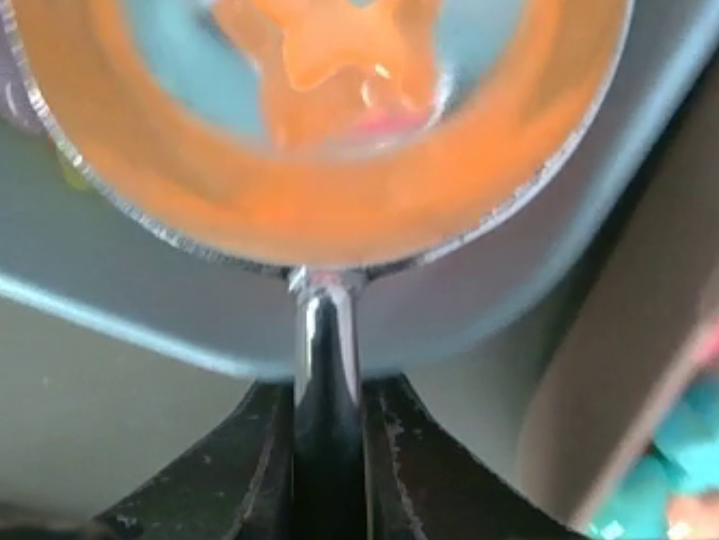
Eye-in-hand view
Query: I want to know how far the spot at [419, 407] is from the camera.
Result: 0.121 meters
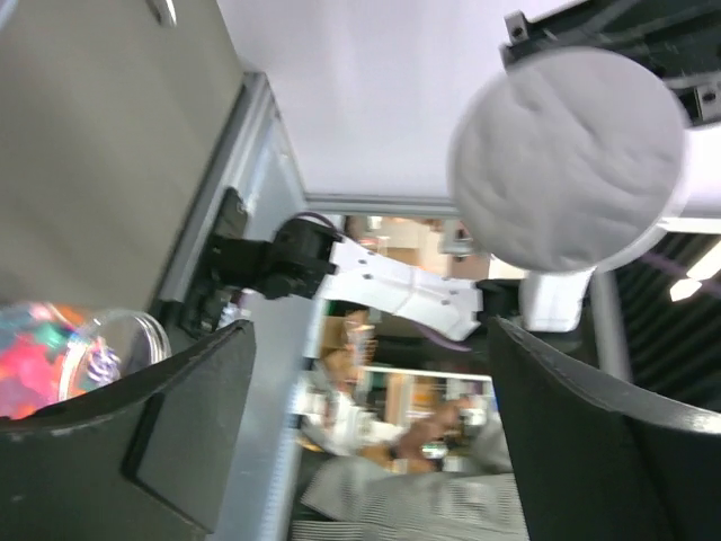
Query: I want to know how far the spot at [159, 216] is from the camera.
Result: 0.441 meters
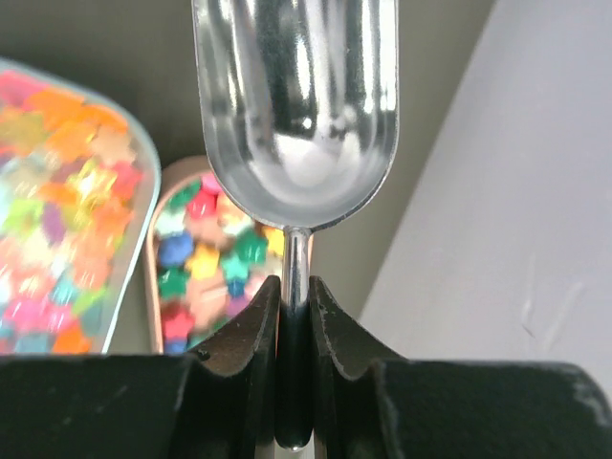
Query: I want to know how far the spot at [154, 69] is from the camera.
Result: 0.198 meters
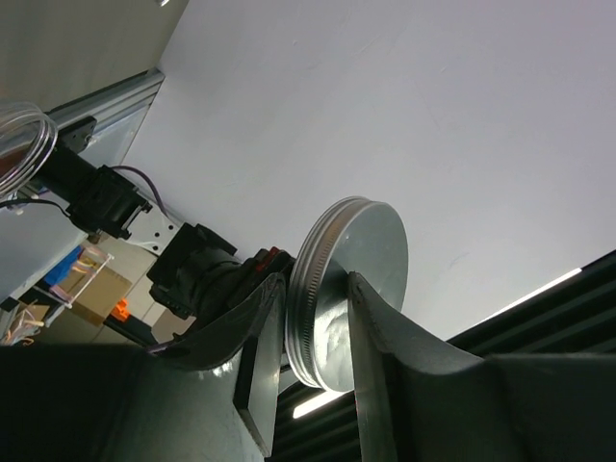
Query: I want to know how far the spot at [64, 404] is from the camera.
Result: 0.031 meters
